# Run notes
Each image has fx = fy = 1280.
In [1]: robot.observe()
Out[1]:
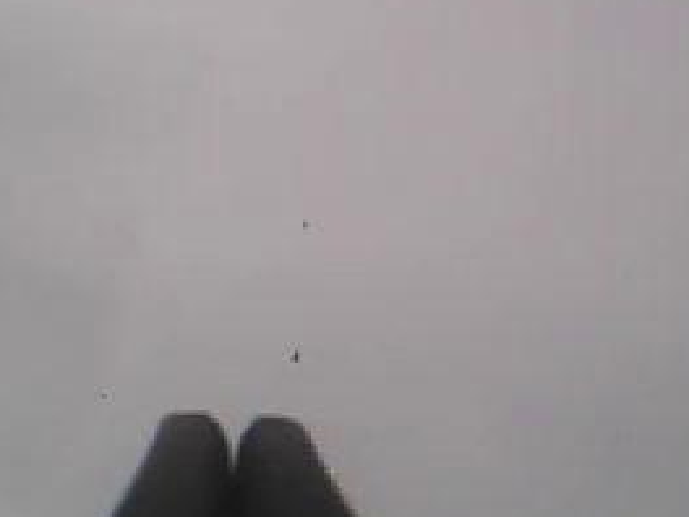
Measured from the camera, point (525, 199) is 415 mm away.
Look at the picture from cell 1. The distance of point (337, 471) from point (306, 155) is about 137 mm.
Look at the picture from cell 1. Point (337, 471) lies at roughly 318 mm from the camera.
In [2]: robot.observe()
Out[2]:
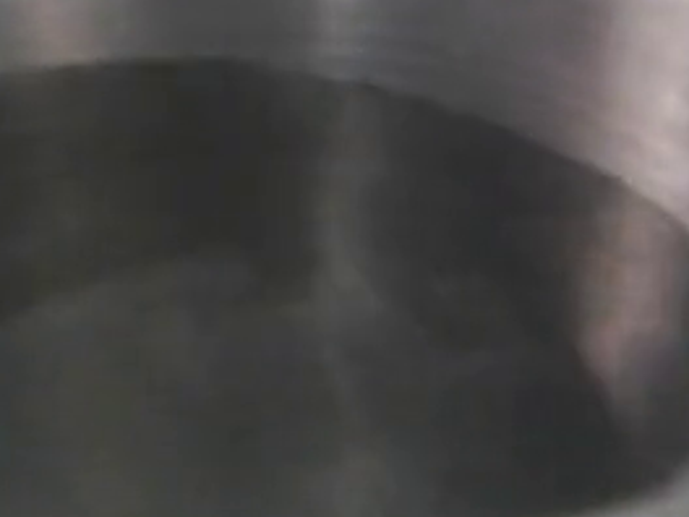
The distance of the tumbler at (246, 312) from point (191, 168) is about 17 mm.
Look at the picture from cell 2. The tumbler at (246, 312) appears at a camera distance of 141 mm.
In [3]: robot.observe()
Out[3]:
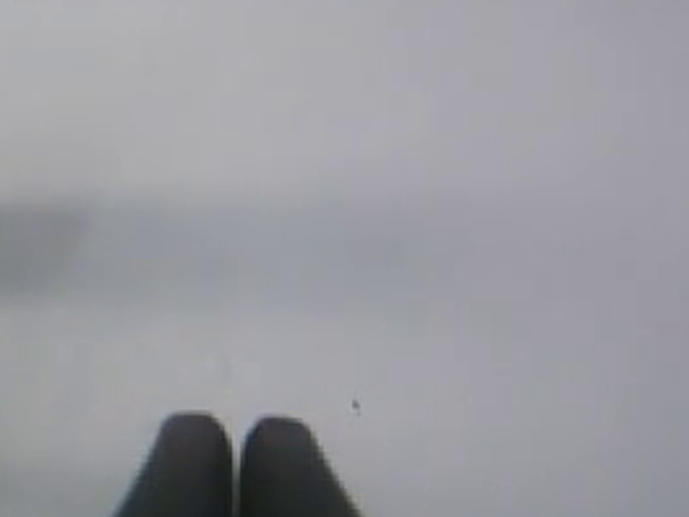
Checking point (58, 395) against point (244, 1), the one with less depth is point (58, 395).
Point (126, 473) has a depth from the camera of 366 mm.
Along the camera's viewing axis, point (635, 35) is 611 mm out.
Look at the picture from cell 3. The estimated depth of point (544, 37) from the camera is 619 mm.
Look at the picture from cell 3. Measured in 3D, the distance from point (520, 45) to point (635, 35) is 52 mm.
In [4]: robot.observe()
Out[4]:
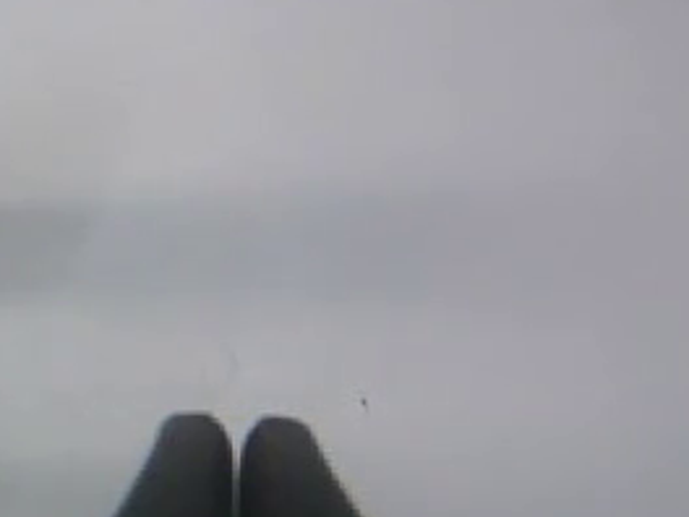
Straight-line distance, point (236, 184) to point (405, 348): 133 mm.
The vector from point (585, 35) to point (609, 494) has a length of 313 mm.
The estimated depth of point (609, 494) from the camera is 349 mm.
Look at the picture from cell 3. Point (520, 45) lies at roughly 612 mm from the camera.
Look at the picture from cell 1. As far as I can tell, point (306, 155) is 424 mm from the camera.
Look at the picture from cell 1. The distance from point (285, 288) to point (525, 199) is 91 mm.
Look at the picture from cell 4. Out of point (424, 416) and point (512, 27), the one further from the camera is point (512, 27).
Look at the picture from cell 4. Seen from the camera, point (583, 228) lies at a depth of 462 mm.
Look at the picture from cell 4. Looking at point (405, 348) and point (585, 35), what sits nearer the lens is point (405, 348).
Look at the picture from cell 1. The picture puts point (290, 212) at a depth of 398 mm.
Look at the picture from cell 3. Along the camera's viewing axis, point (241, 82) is 599 mm out.
